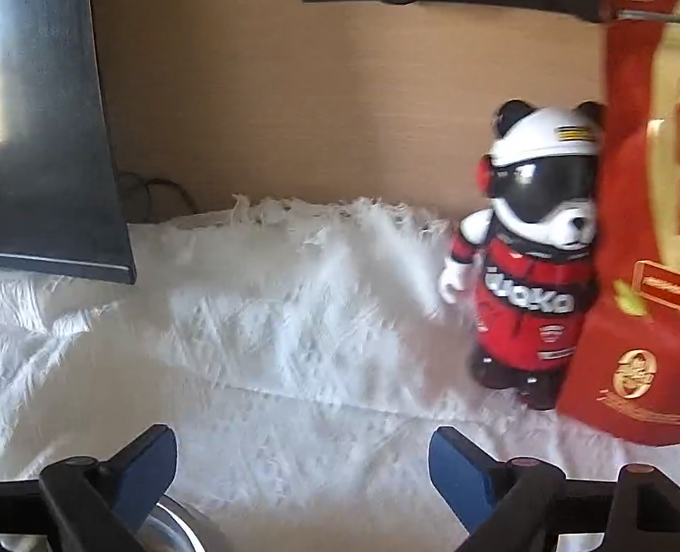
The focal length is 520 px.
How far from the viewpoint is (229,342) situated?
45.6cm

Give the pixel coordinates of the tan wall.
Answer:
(267, 69)

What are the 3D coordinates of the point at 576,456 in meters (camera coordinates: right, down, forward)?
(0.189, 0.138, 0.365)

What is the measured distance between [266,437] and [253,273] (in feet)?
0.525

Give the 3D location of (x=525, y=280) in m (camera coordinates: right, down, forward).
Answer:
(0.129, 0.002, 0.347)

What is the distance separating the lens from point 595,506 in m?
0.082

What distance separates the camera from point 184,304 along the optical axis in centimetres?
47.7

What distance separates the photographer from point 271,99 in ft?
1.522

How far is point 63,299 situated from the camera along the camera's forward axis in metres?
0.449

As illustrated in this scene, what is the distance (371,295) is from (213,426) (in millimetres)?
179

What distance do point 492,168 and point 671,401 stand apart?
0.733 feet

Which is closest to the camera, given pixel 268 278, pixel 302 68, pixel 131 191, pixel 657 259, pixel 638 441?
pixel 657 259

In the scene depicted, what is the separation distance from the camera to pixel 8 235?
0.462 m

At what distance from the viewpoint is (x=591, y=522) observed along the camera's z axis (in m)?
0.082

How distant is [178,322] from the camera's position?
46.3 cm

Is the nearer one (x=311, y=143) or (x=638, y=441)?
(x=638, y=441)

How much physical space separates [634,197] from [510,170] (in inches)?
3.24

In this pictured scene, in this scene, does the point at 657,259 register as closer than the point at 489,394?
Yes
